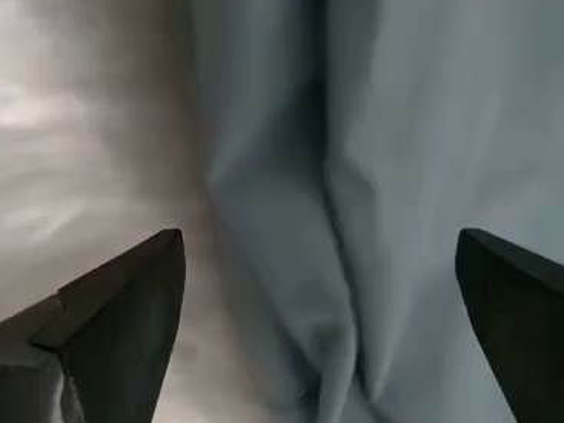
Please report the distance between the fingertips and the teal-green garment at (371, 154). 1.5 inches
